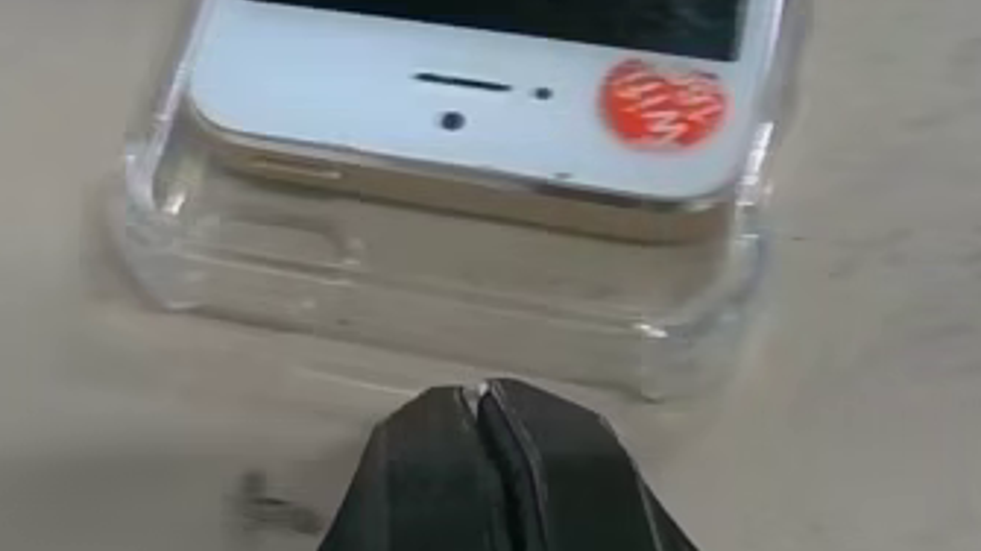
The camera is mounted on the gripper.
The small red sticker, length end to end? I make the small red sticker about 0.4 inches.
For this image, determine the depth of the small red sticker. That's 4.2 inches.
